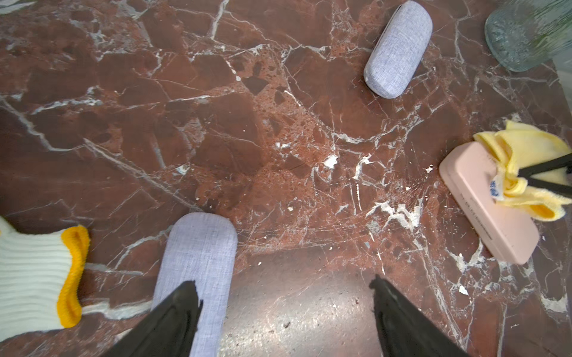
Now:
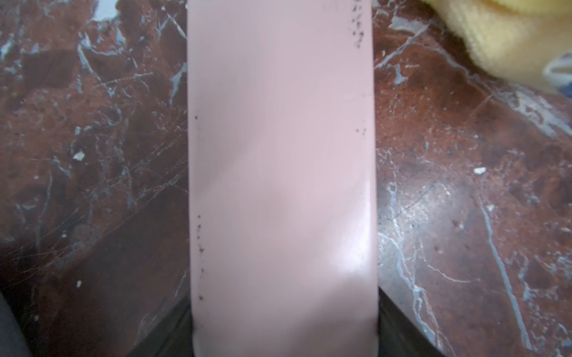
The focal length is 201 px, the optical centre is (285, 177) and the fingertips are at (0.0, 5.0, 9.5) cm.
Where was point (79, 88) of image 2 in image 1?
[305, 183]
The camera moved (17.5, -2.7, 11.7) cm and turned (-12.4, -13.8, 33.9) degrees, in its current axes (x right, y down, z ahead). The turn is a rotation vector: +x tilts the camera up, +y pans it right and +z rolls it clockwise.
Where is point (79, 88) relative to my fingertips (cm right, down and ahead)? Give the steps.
In image 1: (305, 183)
Lens distortion: small
Without the rotation = (305, 183) rotated by (12.4, 13.8, -33.9) degrees = (341, 113)
Shift in x = 341 − 79 = 262 px
Pixels from centre = 341 − 285 = 56 px
Depth = (focal length × move right − pixels from centre × move ahead) ÷ shift = (201 × 17.5 − 56 × 11.7) ÷ 262 = (3517.5 − 655.2) ÷ 262 = 2862.3 ÷ 262 = 10.9 cm
Right of the camera ≈ -11.2 cm
Down from the camera ≈ -4.6 cm
From the fingertips = (right, down, depth) − fingertips = (-11.2, -4.6, 10.9) − (0.0, 5.0, 9.5) = (-11.2, -9.6, 1.4) cm
Would closing now pinch that exact spot? no
